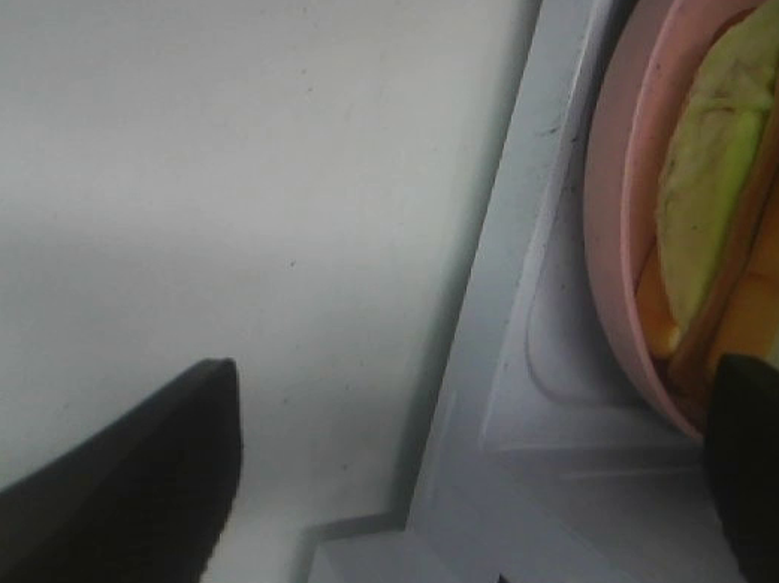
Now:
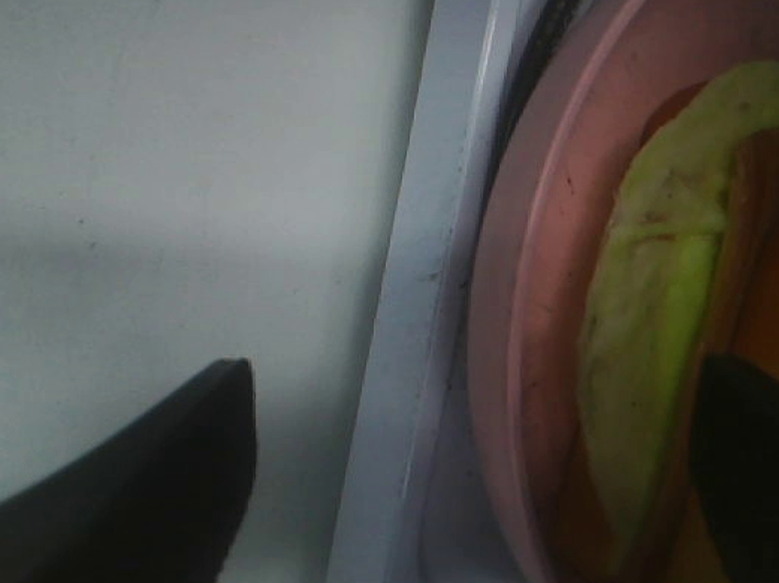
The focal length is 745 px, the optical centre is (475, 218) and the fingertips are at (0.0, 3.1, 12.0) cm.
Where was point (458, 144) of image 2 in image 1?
[579, 32]
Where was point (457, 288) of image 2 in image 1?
[570, 141]
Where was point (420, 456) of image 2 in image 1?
[533, 262]
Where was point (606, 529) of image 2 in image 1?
[669, 317]
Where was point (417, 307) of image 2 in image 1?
[536, 154]
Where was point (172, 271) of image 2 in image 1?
[357, 121]
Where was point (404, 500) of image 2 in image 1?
[520, 292]
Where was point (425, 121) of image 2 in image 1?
[549, 19]
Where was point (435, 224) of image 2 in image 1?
[556, 92]
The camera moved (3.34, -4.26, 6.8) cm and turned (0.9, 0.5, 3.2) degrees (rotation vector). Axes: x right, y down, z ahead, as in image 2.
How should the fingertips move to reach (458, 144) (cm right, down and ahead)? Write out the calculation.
Same point in image 1: (579, 32)
Lens distortion: small
With the camera's turn undone = (579, 32) rotated by (-0.9, -0.5, -3.2) degrees = (562, 39)
Parallax in y = 39 − 144 = -105 px
Pixels from centre = 39 − 218 = -179 px
Depth = (focal length × move down − pixels from centre × move ahead) ÷ parallax = (745 × (-4.26) − (-179) × 6.8) ÷ (-105) = (-3173.7 − (-1217.2)) ÷ (-105) = -1956.5 ÷ (-105) = 18.6 cm
Right of the camera = (x − centre x) × depth ÷ focal length = (458 − 475) × 18.6 ÷ 745 = -0.4 cm
Down from the camera = (y − centre y) × depth ÷ focal length = (144 − 218) × 18.6 ÷ 745 = -1.8 cm
From the fingertips = (right, down, depth) − fingertips = (-0.4, -1.8, 18.6) − (0.0, 3.1, 12.0) = (-0.4, -4.9, 6.6) cm
Between the fingers? no
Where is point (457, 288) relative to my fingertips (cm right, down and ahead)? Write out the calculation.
Same point in image 1: (570, 141)
Lens distortion: small
With the camera's turn undone = (570, 141) rotated by (-0.9, -0.5, -3.2) degrees = (559, 148)
Parallax in y = 148 − 288 = -140 px
Pixels from centre = 148 − 218 = -70 px
Depth = (focal length × move down − pixels from centre × move ahead) ÷ parallax = (745 × (-4.26) − (-70) × 6.8) ÷ (-140) = (-3173.7 − (-476)) ÷ (-140) = -2697.7 ÷ (-140) = 19.3 cm
Right of the camera = (x − centre x) × depth ÷ focal length = (457 − 475) × 19.3 ÷ 745 = -0.5 cm
Down from the camera = (y − centre y) × depth ÷ focal length = (288 − 218) × 19.3 ÷ 745 = 1.8 cm
From the fingertips = (right, down, depth) − fingertips = (-0.5, 1.8, 19.3) − (0.0, 3.1, 12.0) = (-0.5, -1.3, 7.3) cm
Between the fingers? no
